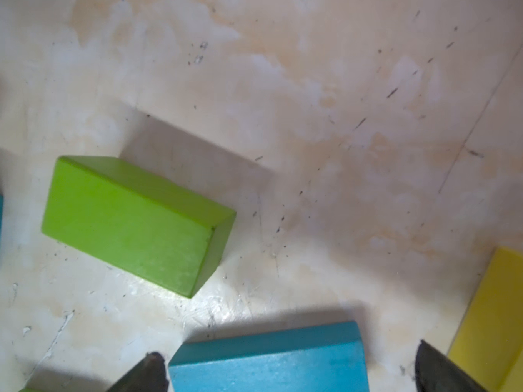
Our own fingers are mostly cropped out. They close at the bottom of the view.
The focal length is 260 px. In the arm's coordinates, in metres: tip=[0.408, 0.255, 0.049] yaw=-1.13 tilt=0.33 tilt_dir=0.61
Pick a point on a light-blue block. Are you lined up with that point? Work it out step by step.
Light-blue block: at (293, 368)
Going straight down, the gripper lands at: (297, 318)
Gap right in the picture ≈ -0.001 m
Gap up in the picture ≈ -0.015 m
Picture right, in the arm's axes = (cos(yaw), sin(yaw)) = (cos(-1.13), sin(-1.13)) = (0.427, -0.904)
Picture up, in the arm's axes = (-sin(yaw), cos(yaw)) = (0.904, 0.427)
Move = gap right × picture right + gap up × picture up = -0.001 × (0.427, -0.904) + (-0.015) × (0.904, 0.427) = (-0.014, -0.006) m
New position = tip + move = (0.408, 0.255) + (-0.014, -0.006) = (0.394, 0.249) m
Length of the move = √((-0.014)² + (-0.006)²) = 0.015 m
Lined up (within 0.02 m)? 0.015 < 0.02, so yes
